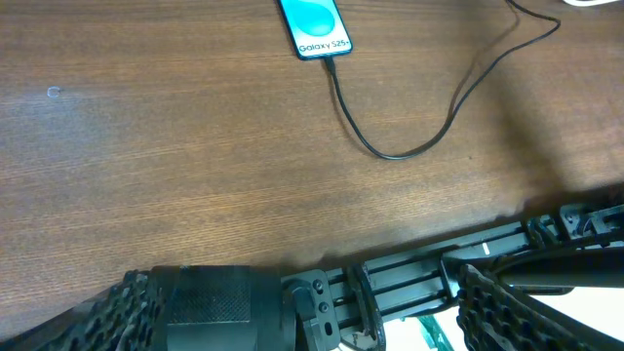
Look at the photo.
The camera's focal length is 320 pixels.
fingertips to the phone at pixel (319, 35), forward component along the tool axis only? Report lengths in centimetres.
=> 37.0 cm
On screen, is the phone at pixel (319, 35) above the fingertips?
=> yep
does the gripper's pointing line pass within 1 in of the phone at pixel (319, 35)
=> nope
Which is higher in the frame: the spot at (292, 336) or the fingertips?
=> the fingertips
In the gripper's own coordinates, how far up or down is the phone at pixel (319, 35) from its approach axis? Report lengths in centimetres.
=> 5.6 cm up
